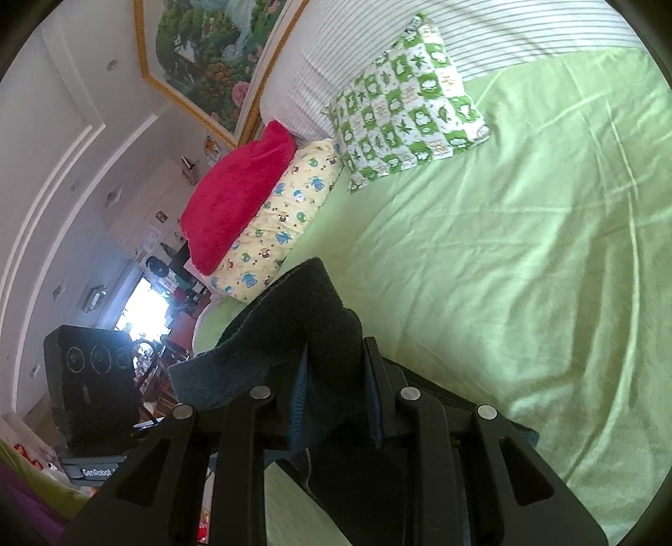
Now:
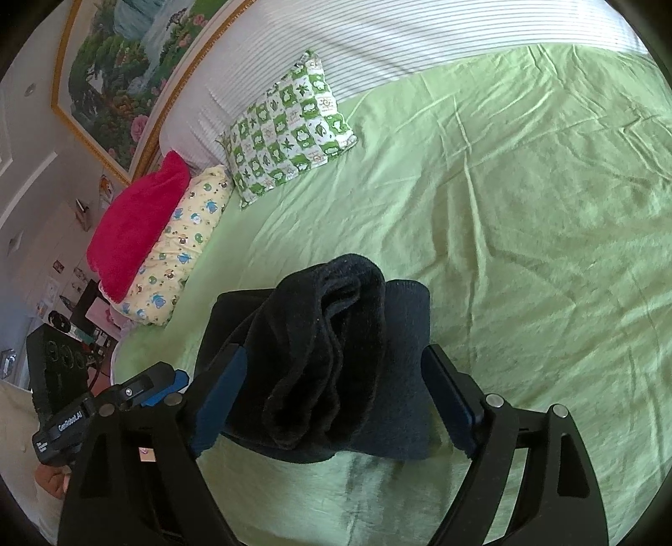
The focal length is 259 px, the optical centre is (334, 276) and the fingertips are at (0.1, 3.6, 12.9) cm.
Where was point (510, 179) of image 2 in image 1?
out of view
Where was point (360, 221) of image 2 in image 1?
[487, 263]
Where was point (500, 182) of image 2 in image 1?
[670, 276]
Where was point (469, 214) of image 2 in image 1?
[626, 317]
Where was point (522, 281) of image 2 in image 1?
out of view
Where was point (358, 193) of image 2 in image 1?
[490, 214]
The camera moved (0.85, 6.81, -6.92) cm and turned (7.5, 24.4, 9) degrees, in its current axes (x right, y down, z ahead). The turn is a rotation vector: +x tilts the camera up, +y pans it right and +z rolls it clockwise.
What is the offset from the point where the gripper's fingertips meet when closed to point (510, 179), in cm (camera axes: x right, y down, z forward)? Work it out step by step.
Same point in image 1: out of view, so can't triangulate
Depth ~ 18.3 cm
Right of the camera ~ 16.1 cm
Down from the camera ~ -8.9 cm
From the fingertips = (right, down, depth) - fingertips = (16.1, -8.9, 18.3) - (0.1, 3.6, 12.9) = (16.0, -12.5, 5.4) cm
Between the fingers? no
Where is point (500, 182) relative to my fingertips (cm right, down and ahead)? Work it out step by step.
Same point in image 1: (670, 276)
Lens distortion: significant, but it mostly cancels in the depth
With the camera's turn undone = (670, 276) rotated by (-7.5, -24.4, -9) degrees = (471, 276)
Shift in y = 276 - 182 = 94 px
Pixels from centre = 276 - 276 = 0 px
Depth = (focal length * move down - pixels from centre * move ahead) / shift = (259 * 6.81 - 0 * (-6.92)) / 94 = (1763.79 - 0) / 94 = 1763.79 / 94 = 18.8 cm
Right of the camera ~ 15.1 cm
Down from the camera ~ -8.5 cm
From the fingertips = (right, down, depth) - fingertips = (15.1, -8.5, 18.8) - (0.1, 3.6, 12.9) = (15.0, -12.1, 5.9) cm
Between the fingers? no
